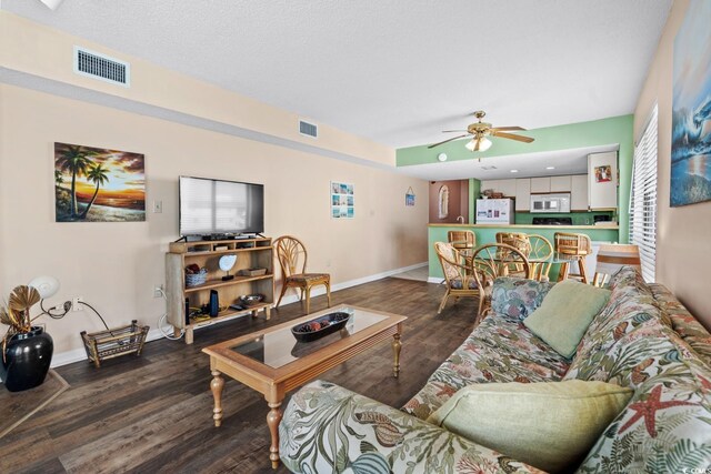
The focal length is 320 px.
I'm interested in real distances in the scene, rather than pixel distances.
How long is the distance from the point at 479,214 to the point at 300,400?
768 centimetres

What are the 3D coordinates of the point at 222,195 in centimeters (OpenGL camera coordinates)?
(-146, 45, -357)

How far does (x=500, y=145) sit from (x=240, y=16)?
426cm

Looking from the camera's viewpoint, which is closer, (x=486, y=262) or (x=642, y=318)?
(x=642, y=318)

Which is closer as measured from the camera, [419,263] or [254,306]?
[254,306]

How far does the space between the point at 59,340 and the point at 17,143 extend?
159 centimetres

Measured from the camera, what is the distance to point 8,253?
246cm

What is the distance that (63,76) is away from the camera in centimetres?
242

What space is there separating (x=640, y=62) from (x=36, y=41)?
480 centimetres

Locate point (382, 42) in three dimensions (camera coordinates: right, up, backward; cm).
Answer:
(21, 152, -254)

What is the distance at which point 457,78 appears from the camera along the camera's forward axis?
10.3 ft

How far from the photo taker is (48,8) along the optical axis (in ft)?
7.06

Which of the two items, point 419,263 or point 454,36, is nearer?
point 454,36

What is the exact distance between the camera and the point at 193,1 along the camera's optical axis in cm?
207

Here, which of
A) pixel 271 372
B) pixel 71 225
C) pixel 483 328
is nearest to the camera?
pixel 271 372

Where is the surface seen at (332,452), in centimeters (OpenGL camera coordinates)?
(-5, -51, -76)

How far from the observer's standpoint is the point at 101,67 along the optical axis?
2590 millimetres

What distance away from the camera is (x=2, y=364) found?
2.20 metres

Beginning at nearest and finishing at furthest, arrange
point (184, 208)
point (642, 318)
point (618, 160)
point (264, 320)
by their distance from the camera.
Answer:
1. point (642, 318)
2. point (184, 208)
3. point (264, 320)
4. point (618, 160)

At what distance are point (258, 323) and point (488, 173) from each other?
226 inches

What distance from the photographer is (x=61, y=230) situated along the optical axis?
271 centimetres

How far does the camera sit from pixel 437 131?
4.98 metres

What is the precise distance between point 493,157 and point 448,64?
9.07ft
